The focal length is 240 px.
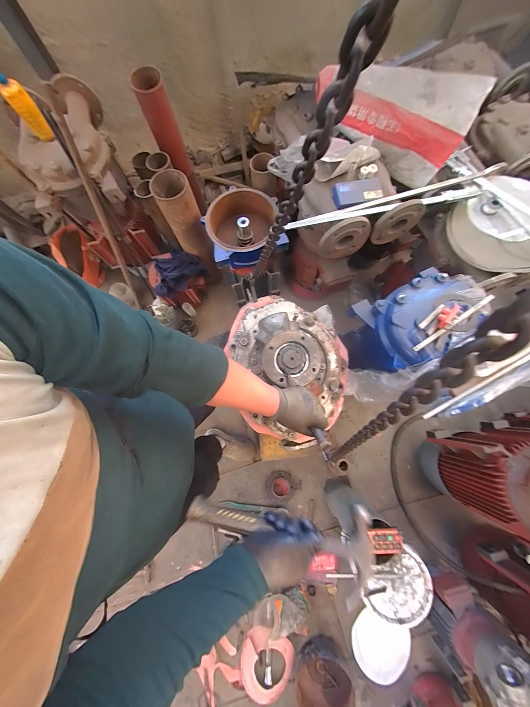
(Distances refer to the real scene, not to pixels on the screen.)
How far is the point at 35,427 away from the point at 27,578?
120 mm

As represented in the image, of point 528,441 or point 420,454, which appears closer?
point 528,441

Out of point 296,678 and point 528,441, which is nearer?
point 528,441

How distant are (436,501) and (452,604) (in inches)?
15.89

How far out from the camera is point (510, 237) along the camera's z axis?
836mm

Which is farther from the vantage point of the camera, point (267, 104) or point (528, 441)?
point (267, 104)

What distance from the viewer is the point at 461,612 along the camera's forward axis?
0.89 meters

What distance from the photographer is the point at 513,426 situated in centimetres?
108.7

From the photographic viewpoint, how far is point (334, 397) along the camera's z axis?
0.83 m

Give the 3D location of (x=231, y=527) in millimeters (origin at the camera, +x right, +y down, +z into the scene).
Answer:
(-59, 301, 410)

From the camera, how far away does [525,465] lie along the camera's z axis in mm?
817

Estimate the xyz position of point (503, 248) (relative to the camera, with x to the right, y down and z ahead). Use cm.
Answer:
(84.3, -37.2, 83.8)

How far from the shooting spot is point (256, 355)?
0.78 meters

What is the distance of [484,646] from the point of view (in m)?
0.79

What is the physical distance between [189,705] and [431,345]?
185.9 centimetres

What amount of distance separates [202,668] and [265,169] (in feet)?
7.30

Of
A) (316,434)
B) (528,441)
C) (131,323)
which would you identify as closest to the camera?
(131,323)

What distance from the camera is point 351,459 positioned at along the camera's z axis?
125.8 centimetres

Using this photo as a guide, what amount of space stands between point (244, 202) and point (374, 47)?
109.1 cm

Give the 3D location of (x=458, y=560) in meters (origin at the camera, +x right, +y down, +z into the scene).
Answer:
(0.876, 0.934, 1.071)

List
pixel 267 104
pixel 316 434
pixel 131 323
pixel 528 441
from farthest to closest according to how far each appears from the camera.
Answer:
pixel 267 104
pixel 528 441
pixel 316 434
pixel 131 323

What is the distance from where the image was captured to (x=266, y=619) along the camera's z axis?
3.646ft

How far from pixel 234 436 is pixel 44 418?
120.4 cm
